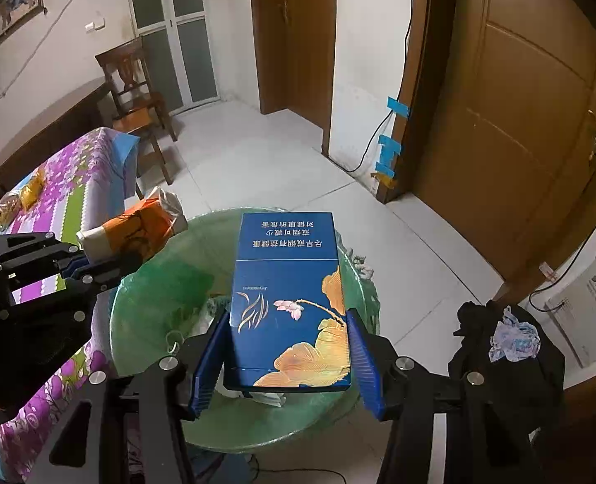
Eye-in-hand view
Which has the lower depth value, point (416,147) or point (465,90)?
point (465,90)

What's the range from the camera to point (281,94)? Give it in inches.
77.1

When you look at this photo, can you tell me which of the two, point (101,118) or point (272,343), is positioned farther away from the camera that took it?
point (101,118)

Depth-wise, point (351,352) or point (156,176): which comes first?
point (351,352)

Please compute the straight-line distance between point (351,352) and point (101,118). Give it in inches.
99.2

I want to know how far point (281,94) is from point (465,90). Give it in inches.
62.8

